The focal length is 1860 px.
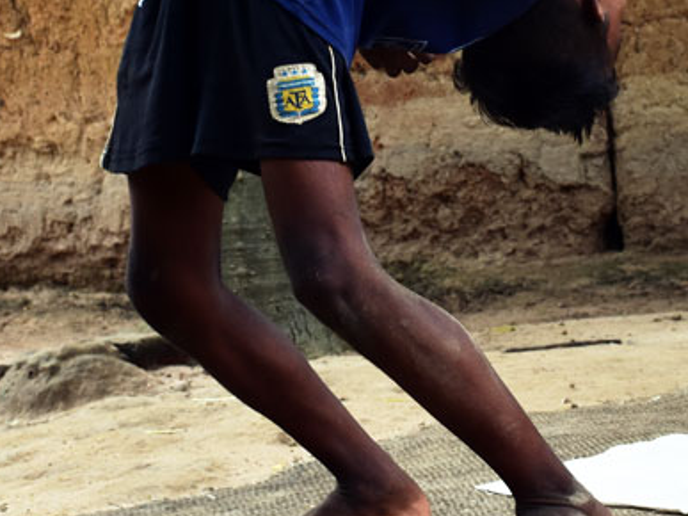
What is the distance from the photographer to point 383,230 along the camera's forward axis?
6359 millimetres

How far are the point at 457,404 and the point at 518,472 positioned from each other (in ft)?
0.45

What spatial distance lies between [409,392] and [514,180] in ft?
12.0

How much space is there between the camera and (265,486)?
3457mm

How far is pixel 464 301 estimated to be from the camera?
609cm

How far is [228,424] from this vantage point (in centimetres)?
407

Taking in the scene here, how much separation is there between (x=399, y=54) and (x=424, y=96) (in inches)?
127

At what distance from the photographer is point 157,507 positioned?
3.34 meters

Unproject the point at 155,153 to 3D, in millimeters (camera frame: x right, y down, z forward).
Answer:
(-277, -154, 2762)

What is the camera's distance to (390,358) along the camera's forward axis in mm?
2620

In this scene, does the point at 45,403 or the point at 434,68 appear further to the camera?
the point at 434,68

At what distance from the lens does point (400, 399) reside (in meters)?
4.31

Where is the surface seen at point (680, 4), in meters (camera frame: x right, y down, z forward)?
(1.12, -0.84, 6.12)

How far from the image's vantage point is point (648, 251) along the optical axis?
6.21m

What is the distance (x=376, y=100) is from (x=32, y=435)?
2.38 meters

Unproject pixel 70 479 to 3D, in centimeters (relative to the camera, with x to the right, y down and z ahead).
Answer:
(-54, 44, 377)

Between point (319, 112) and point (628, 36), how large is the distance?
3.73 meters

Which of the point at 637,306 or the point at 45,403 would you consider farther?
the point at 637,306

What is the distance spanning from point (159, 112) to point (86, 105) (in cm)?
375

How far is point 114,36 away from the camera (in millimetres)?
6397
